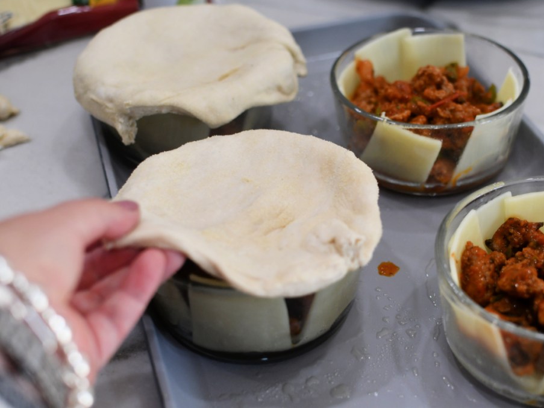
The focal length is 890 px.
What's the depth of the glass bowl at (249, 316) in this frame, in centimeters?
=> Roughly 49.0 centimeters.
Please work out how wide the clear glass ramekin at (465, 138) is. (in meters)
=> Roughly 0.125 meters.
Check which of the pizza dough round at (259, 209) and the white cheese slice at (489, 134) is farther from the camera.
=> The white cheese slice.
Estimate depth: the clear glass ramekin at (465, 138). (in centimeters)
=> Roughly 59.6 centimeters.
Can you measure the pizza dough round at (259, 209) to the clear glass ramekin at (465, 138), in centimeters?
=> Roughly 16.2 centimeters.
